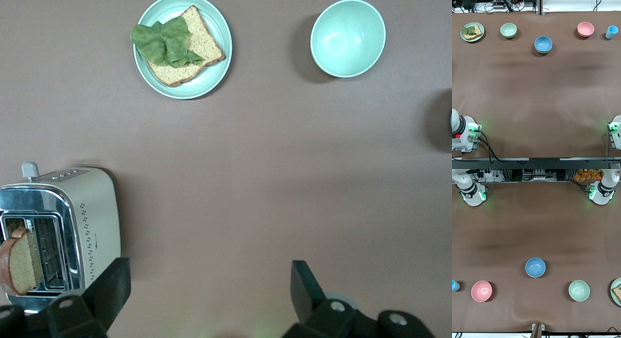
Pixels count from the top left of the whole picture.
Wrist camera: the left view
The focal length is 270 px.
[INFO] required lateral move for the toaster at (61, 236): left
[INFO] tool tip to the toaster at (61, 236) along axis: 31.7cm
